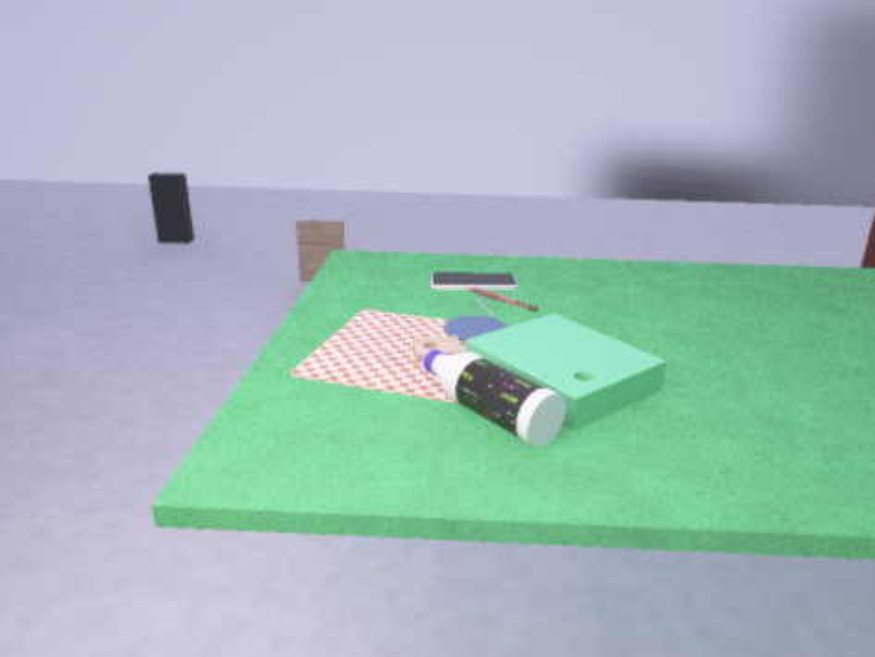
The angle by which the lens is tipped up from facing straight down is 67 deg.
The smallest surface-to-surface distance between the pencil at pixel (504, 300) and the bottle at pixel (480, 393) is 276 mm.
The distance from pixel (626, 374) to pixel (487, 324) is 278 mm.
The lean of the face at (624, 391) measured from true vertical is 1 deg.
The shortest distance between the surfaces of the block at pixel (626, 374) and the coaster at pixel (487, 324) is 45 mm.
